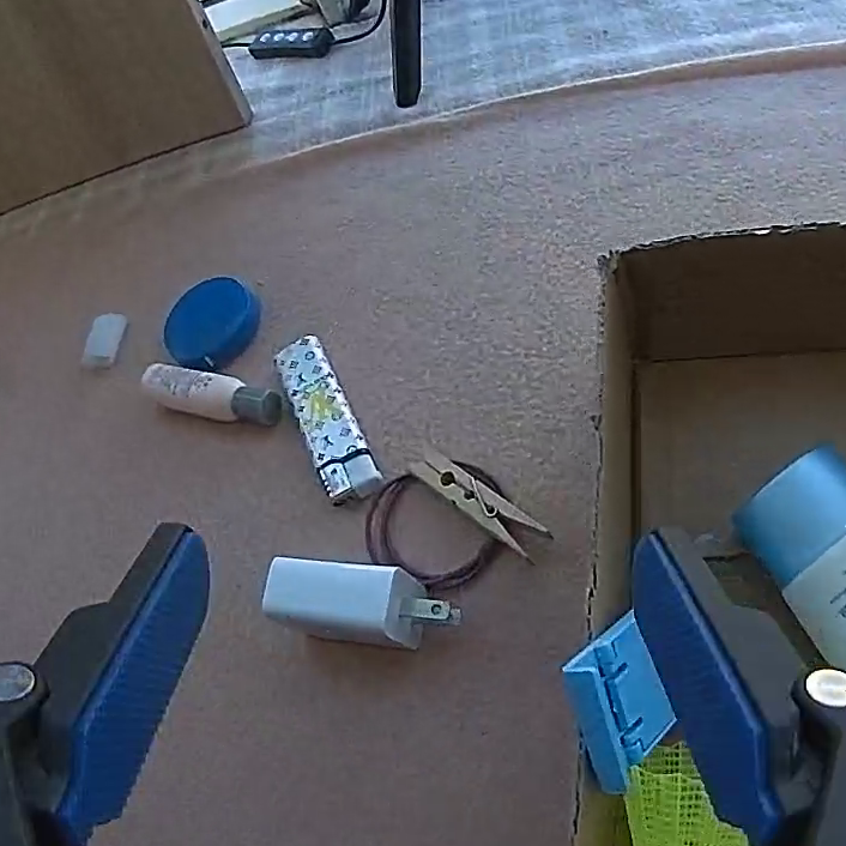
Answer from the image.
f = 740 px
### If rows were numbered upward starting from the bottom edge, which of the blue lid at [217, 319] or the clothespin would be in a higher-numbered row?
The blue lid

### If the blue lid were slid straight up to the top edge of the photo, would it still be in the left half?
Yes

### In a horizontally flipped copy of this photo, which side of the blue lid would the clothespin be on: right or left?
Left

